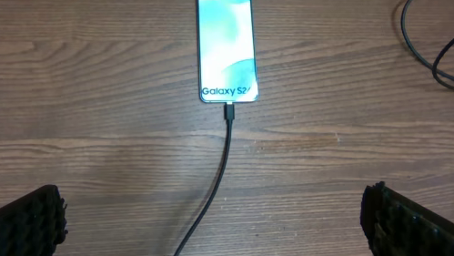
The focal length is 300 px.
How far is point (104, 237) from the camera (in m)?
0.34
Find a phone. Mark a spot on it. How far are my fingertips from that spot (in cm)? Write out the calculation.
Where the fingertips would meet: pixel (204, 202), depth ≈ 9.5 cm
Phone: pixel (227, 71), depth ≈ 38.8 cm
Forward = object depth − fingertip depth = 38.8 − 9.5 = 29.3 cm
Right of the fingertips ≈ 2.8 cm
Down from the fingertips ≈ -6.8 cm
Distance = √(forward² + right² + down²) = √(29.3² + 2.8² + (-6.8)²) = 30.2 cm
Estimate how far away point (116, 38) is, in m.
0.39
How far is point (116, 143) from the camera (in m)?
0.36
